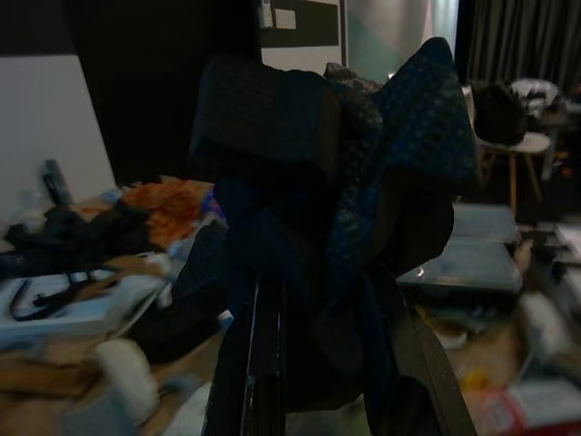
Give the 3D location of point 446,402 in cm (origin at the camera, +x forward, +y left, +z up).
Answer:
(6.2, -2.6, -3.2)

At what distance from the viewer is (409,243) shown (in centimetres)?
9.7

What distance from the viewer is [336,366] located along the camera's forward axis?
8.8cm

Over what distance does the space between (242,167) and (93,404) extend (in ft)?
1.00

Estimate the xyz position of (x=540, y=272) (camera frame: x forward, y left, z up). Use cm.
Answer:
(36.9, -25.2, -5.9)

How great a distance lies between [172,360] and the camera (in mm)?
339

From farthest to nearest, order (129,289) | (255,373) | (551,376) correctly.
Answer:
(129,289), (551,376), (255,373)

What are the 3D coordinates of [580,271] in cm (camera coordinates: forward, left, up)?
(34.0, -26.9, -5.4)

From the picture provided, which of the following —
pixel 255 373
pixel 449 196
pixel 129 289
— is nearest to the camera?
pixel 255 373

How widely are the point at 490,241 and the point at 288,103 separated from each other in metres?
0.44

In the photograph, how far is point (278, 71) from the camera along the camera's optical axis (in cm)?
8.3

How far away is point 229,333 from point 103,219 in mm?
570

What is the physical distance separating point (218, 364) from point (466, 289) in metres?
0.34

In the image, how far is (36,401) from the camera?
1.019ft

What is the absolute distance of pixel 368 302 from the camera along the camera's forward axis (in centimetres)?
8.2

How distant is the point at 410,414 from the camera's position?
0.07 m

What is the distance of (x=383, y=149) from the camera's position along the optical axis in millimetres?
84

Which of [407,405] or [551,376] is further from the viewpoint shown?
[551,376]

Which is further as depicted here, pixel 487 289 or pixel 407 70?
pixel 487 289

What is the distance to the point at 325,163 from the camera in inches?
3.02

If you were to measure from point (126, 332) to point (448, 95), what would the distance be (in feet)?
1.20

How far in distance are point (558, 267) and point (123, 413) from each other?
406 mm

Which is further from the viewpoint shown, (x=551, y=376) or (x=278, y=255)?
(x=551, y=376)
